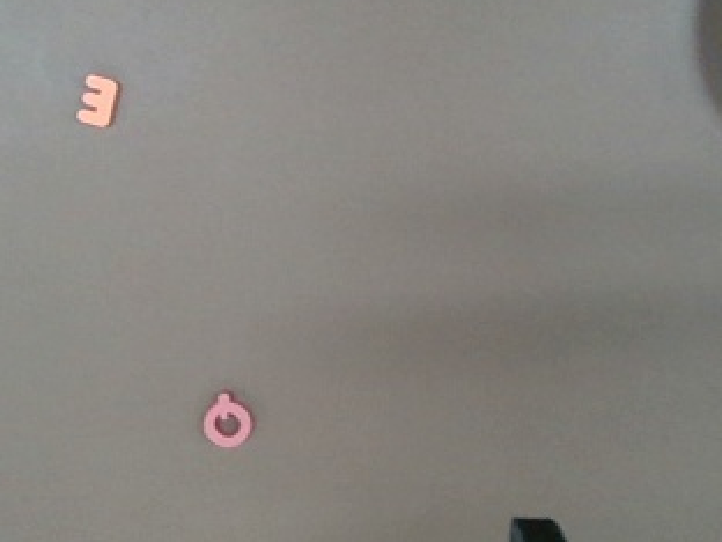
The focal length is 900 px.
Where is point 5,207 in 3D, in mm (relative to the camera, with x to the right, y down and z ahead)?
(-241, -43, 593)

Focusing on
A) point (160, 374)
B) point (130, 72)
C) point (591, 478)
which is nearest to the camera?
point (130, 72)

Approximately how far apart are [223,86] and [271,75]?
33mm

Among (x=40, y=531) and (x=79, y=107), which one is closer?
(x=79, y=107)

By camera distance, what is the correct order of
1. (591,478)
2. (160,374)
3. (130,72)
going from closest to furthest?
(130,72)
(160,374)
(591,478)

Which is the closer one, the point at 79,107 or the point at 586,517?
the point at 79,107

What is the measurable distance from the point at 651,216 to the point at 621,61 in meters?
0.109

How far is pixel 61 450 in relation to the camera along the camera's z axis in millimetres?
627

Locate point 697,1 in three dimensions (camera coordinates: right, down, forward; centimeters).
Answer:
(22.6, -18.2, 60.8)

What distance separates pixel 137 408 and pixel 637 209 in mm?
374

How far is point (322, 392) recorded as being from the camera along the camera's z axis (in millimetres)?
636

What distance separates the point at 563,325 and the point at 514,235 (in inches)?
2.90

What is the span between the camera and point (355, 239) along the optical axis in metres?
0.618

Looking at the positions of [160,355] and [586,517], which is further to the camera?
[586,517]

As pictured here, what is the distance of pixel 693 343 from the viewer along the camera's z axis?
653 millimetres

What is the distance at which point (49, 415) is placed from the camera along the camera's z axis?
0.622m

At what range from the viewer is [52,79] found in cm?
58.0

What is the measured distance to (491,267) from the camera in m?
0.630

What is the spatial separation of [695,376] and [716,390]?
1.9cm

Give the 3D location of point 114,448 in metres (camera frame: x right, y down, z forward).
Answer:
(-0.174, 0.125, 0.630)

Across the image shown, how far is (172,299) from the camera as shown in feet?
2.016

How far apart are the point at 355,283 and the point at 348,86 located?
0.441ft

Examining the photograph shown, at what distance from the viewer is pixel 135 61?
1.912 ft
